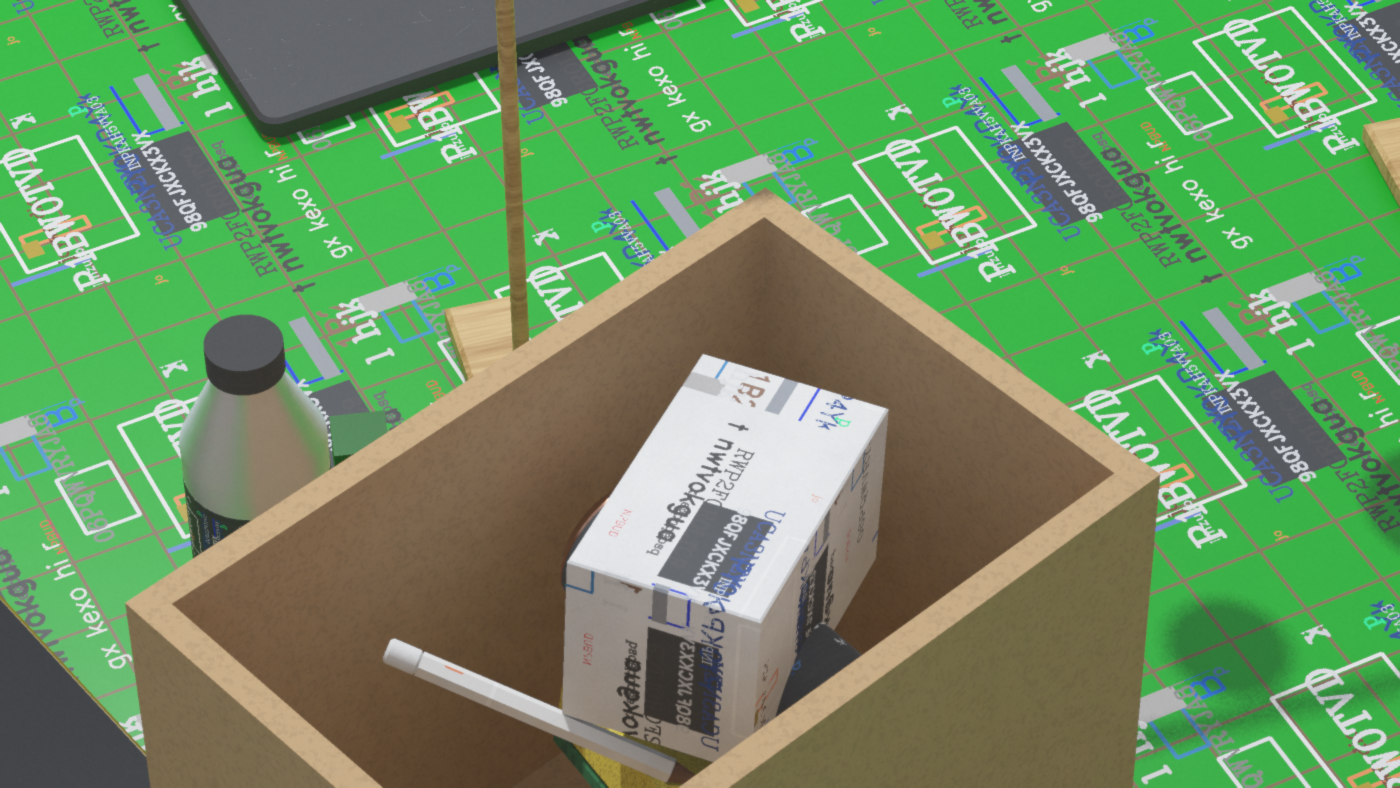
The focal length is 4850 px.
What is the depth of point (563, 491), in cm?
178.5
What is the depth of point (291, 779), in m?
1.618
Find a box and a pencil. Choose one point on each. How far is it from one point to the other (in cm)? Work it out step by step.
Box: pixel (721, 558), depth ≈ 165.7 cm
Pencil: pixel (535, 712), depth ≈ 169.8 cm
Difference across the image ≈ 8.5 cm
Depth difference = 169.8 - 165.7 = 4.1 cm
Distance = sqrt(difference across the image^2 + depth difference^2) = sqrt(8.5^2 + 4.1^2) = 9.4 cm
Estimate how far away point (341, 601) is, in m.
1.721
